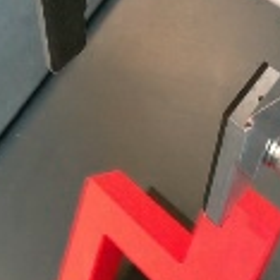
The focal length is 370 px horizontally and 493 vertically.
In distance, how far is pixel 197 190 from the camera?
0.268 m

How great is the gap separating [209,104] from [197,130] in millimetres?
20

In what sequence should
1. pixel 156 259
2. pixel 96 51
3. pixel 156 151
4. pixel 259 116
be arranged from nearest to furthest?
pixel 259 116, pixel 156 259, pixel 156 151, pixel 96 51

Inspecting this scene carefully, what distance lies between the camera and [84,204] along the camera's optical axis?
0.669 feet

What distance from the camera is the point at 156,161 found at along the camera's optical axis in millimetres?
283

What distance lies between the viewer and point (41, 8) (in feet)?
0.487

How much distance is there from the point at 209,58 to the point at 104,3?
0.109m

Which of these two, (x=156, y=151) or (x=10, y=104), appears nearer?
(x=156, y=151)

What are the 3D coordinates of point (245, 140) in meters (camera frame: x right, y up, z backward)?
(0.029, 0.000, -0.107)

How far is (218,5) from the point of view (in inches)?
13.07

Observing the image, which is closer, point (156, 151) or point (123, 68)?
point (156, 151)

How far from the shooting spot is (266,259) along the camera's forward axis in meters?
0.165

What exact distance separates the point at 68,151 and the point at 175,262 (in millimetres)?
149

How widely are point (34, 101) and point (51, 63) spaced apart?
171 millimetres

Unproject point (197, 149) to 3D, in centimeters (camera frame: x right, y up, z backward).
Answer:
(4.2, -0.6, -28.1)

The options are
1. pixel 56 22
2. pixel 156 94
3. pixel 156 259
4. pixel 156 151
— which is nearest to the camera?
pixel 56 22

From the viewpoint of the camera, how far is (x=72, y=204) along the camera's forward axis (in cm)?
28.0

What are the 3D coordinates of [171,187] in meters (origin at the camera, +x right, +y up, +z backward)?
(0.022, -0.026, -0.272)

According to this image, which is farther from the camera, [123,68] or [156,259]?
[123,68]

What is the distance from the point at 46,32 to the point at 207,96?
170 millimetres

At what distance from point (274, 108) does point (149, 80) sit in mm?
214

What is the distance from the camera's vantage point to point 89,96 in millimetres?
317

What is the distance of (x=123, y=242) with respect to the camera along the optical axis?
19.1 cm
